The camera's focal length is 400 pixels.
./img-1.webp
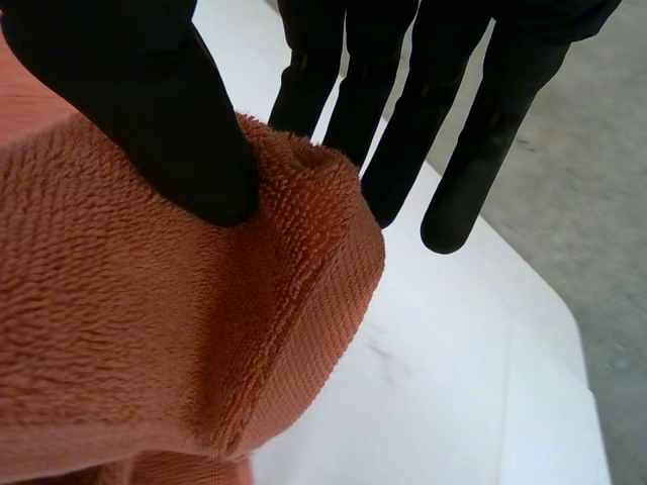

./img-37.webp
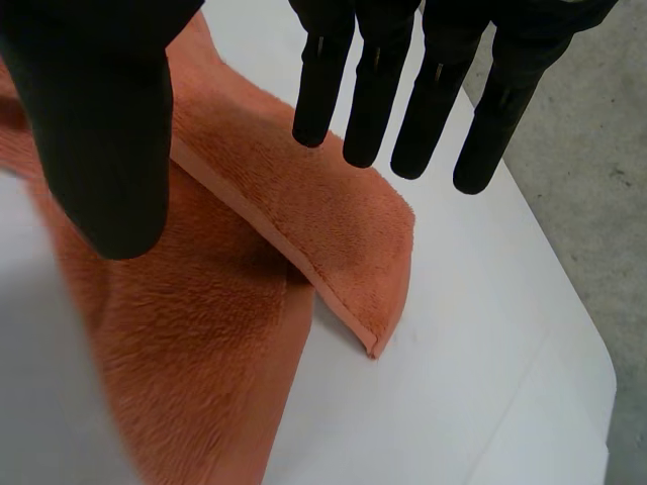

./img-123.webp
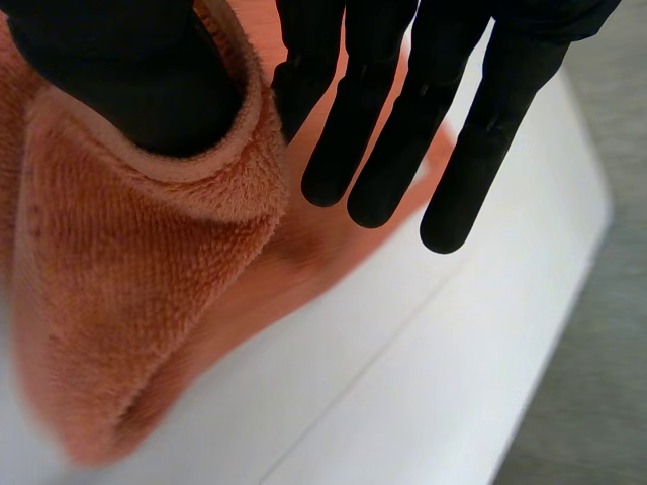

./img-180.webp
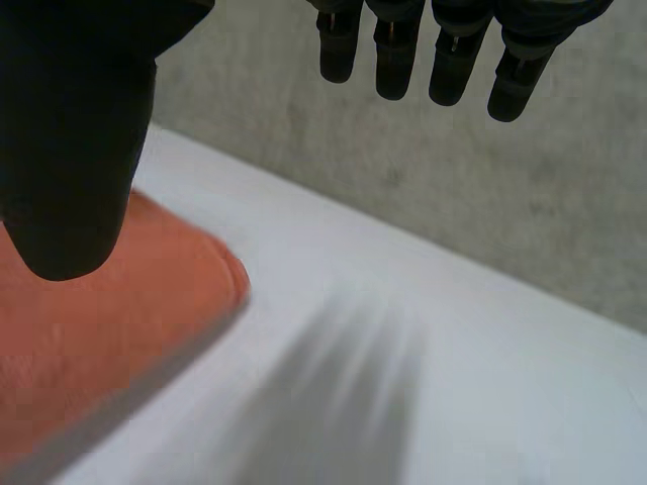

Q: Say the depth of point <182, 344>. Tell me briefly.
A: It's about 10.2 inches away.
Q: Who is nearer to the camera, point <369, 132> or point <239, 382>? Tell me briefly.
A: point <239, 382>
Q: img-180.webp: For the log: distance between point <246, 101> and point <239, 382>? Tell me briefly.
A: approx 20.8 inches
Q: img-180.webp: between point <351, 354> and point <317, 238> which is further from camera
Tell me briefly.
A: Point <317, 238> is the more distant one.
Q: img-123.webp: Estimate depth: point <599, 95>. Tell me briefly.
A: 20.8 inches.
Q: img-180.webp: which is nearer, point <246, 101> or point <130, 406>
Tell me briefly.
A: Point <130, 406> is nearer the lens.
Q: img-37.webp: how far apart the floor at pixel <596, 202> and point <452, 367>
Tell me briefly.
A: 14.6 inches
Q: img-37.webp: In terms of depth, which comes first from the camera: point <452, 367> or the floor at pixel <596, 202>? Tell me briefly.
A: point <452, 367>
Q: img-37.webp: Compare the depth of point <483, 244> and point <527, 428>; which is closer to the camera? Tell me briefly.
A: Point <527, 428> sits closer.
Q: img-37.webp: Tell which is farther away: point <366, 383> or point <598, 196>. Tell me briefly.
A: Point <598, 196> lies farther out.
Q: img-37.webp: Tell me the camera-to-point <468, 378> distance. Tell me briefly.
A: About 11.3 inches from the camera.
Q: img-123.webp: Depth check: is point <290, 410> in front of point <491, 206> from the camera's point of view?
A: yes
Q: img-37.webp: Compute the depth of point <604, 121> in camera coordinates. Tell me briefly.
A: Around 18.9 inches.
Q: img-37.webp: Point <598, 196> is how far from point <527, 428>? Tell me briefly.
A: My estimate is 13.3 inches.
